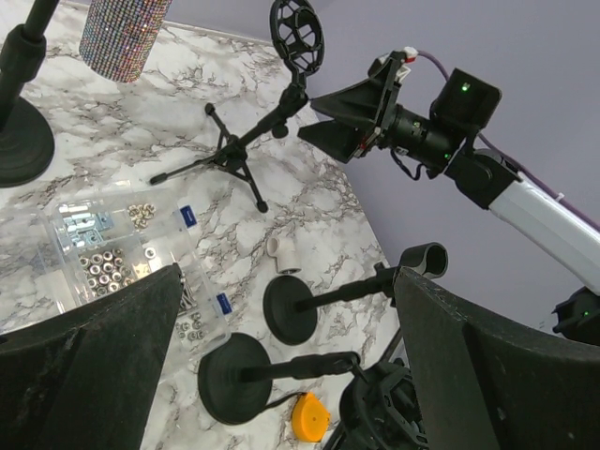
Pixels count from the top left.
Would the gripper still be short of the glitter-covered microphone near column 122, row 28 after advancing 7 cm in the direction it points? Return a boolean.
True

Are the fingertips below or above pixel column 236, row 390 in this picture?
Above.

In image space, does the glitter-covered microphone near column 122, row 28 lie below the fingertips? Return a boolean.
False.

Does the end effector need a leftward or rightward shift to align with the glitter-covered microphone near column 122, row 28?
Left.

